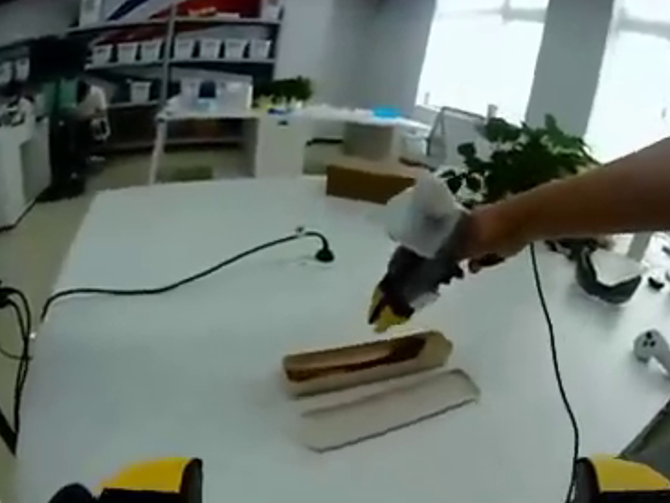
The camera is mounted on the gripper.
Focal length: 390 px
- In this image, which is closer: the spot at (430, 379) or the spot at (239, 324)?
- The spot at (430, 379).
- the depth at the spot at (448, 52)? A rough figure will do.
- 156 inches, roughly.
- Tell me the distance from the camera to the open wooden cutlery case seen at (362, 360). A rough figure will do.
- Roughly 19 inches from the viewpoint.
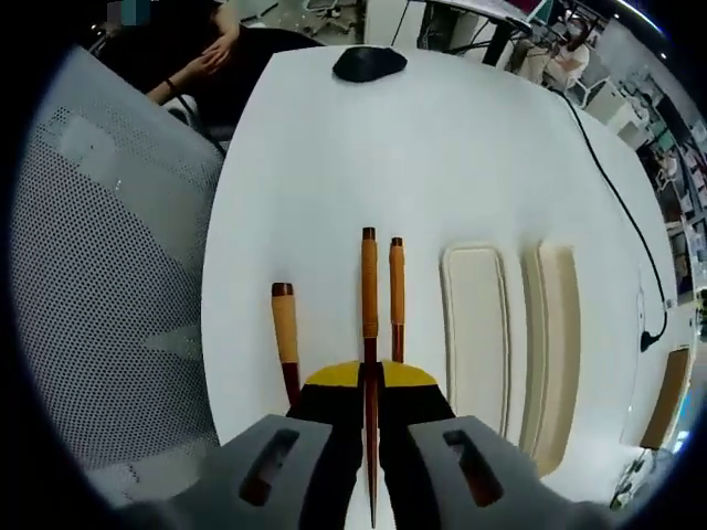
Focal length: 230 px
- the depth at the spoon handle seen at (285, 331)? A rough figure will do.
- 6 inches, roughly.
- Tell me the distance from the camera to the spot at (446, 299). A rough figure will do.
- Roughly 6 inches from the viewpoint.
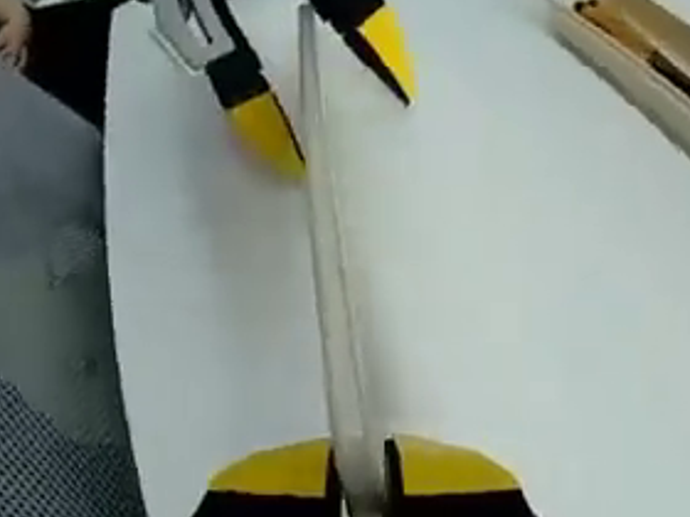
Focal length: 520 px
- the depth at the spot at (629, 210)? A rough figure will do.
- 7 inches, roughly.
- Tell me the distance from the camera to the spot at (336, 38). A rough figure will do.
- Roughly 12 inches from the viewpoint.
